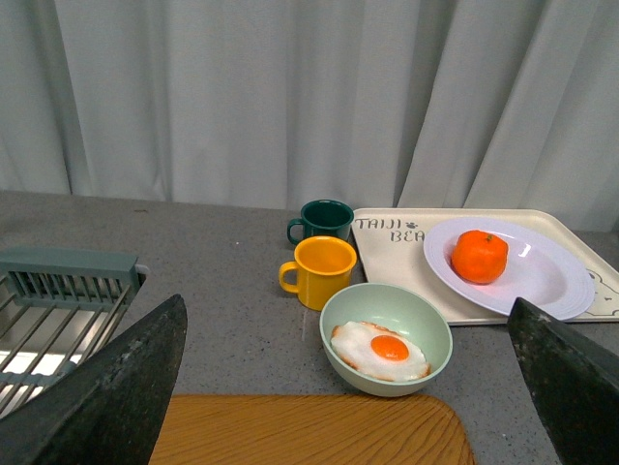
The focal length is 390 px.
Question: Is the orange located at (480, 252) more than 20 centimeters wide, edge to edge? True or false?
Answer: False.

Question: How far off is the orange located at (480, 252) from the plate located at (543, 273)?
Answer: 14.3 centimeters.

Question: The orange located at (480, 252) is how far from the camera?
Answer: 51.7 centimeters.

